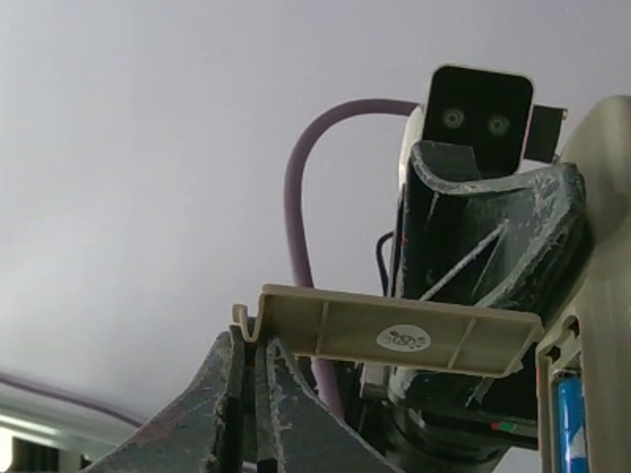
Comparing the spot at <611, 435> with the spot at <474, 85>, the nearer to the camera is the spot at <611, 435>.
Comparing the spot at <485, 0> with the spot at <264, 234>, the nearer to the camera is the spot at <485, 0>.
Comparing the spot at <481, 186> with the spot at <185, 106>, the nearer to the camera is the spot at <481, 186>.
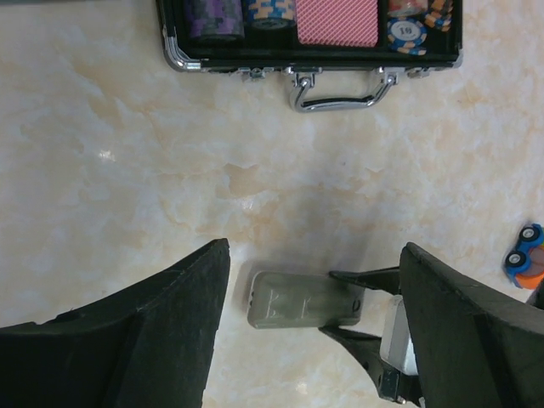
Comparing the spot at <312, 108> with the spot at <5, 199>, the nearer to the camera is the spot at <5, 199>.
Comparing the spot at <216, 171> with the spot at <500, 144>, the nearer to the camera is the spot at <216, 171>.
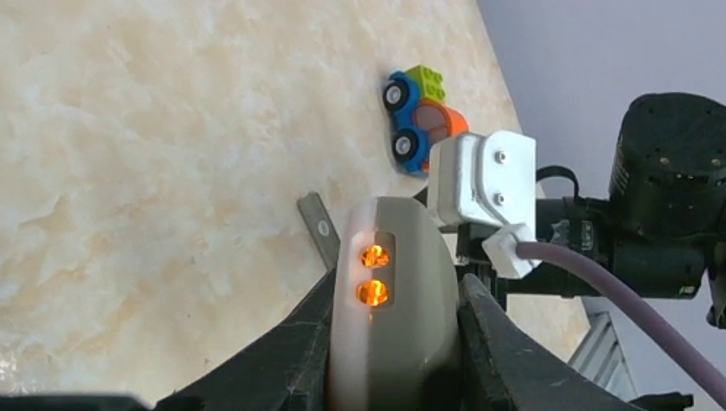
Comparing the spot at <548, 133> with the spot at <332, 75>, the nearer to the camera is the spot at <332, 75>.
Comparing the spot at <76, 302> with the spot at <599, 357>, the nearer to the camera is the spot at <76, 302>.
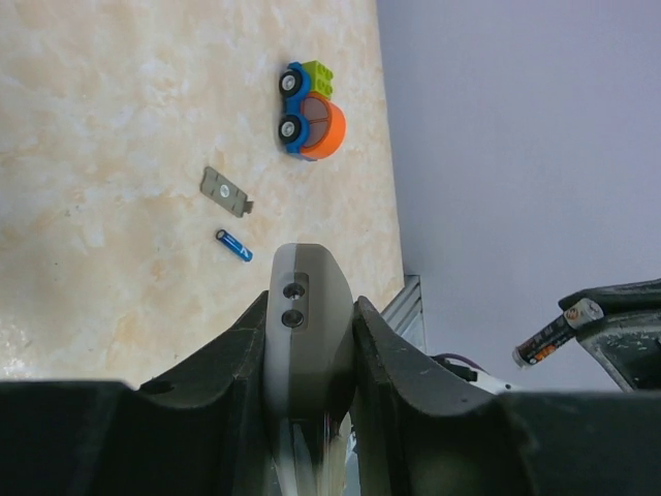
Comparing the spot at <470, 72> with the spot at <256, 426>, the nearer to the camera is the spot at <256, 426>.
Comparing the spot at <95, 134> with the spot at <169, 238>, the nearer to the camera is the spot at <95, 134>.
